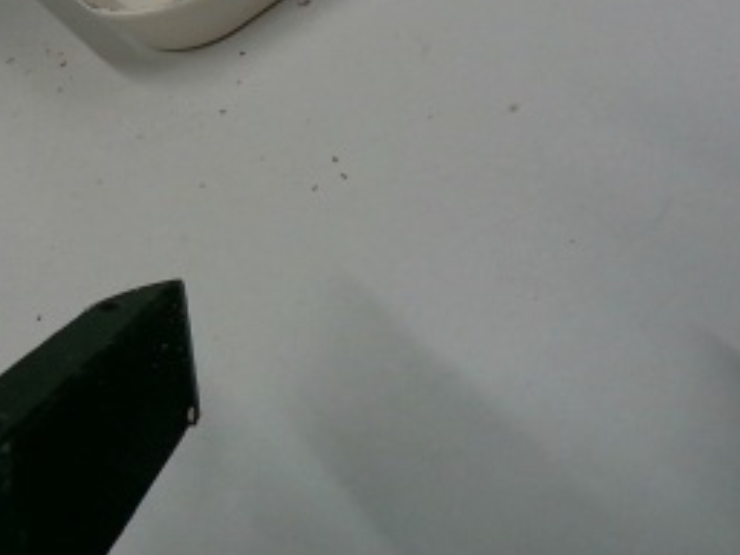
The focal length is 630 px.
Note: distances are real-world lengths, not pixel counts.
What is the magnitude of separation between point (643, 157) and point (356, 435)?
8.3cm

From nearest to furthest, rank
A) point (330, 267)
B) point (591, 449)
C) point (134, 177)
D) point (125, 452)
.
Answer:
point (125, 452), point (591, 449), point (330, 267), point (134, 177)

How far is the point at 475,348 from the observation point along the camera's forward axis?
11.8 centimetres

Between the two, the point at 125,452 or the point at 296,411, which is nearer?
the point at 125,452

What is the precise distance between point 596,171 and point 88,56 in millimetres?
159

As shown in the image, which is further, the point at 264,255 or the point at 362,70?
the point at 362,70

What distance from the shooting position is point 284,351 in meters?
0.13

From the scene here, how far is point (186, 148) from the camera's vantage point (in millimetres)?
167

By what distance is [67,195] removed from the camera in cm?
16.9

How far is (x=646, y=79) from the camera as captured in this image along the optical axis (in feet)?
0.46

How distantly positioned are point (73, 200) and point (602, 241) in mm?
130

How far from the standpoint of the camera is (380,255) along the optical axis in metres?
0.13

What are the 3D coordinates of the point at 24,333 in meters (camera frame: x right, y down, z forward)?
(-0.076, 0.012, 0.148)

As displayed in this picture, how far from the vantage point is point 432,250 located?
0.431 feet

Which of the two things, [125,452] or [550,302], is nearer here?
[125,452]

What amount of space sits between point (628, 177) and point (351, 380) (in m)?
0.07

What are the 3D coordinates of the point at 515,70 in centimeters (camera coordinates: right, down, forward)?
(3.7, -5.2, 15.2)

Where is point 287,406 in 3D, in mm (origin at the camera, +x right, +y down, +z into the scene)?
(-15, 24, 122)

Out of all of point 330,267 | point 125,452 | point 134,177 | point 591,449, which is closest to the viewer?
point 125,452

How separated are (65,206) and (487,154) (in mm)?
107

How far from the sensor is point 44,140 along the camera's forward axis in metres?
0.18

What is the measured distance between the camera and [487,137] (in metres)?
0.14

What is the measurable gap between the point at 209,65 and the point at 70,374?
136 millimetres
